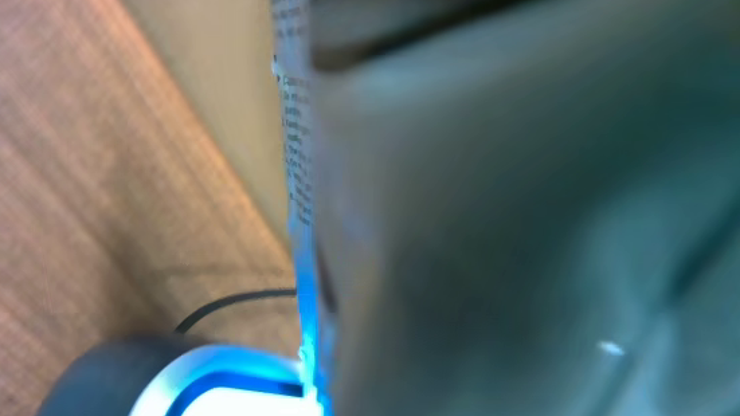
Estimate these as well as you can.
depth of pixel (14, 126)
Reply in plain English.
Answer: As far as I can tell, pixel (14, 126) is 186 mm from the camera.
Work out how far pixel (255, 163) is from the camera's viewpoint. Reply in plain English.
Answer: The camera sees pixel (255, 163) at a depth of 278 mm.
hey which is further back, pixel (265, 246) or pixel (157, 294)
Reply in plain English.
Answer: Of pixel (265, 246) and pixel (157, 294), the more distant from the viewpoint is pixel (265, 246).
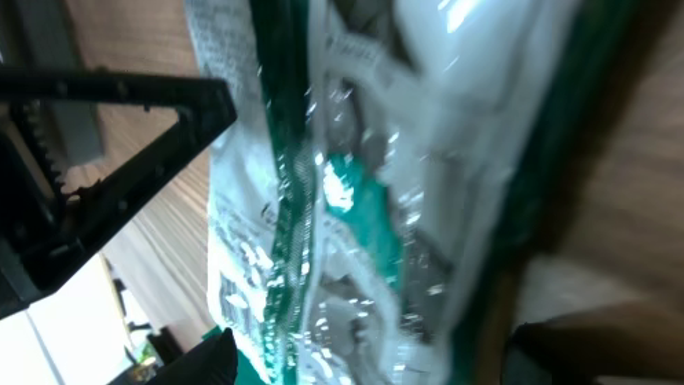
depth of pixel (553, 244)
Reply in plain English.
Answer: As far as I can tell, pixel (553, 244) is 76 mm from the camera.
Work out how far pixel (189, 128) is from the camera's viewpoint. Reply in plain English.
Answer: The camera sees pixel (189, 128) at a depth of 149 mm.
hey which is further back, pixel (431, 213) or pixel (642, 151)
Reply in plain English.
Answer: Of pixel (431, 213) and pixel (642, 151), the more distant from the viewpoint is pixel (431, 213).
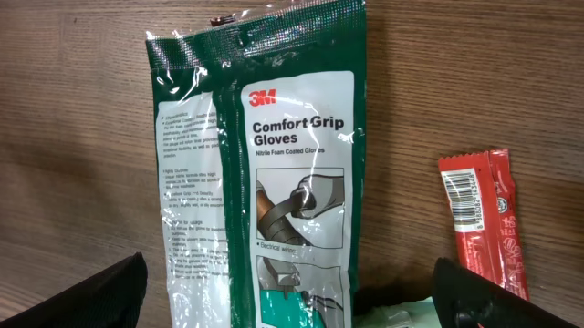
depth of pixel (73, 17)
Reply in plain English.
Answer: As far as I can tell, pixel (73, 17) is 213 mm from the camera.
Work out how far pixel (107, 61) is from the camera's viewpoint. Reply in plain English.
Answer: The camera sees pixel (107, 61) at a depth of 208 mm.
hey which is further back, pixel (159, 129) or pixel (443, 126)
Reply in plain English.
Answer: Of pixel (159, 129) and pixel (443, 126), the more distant from the viewpoint is pixel (159, 129).
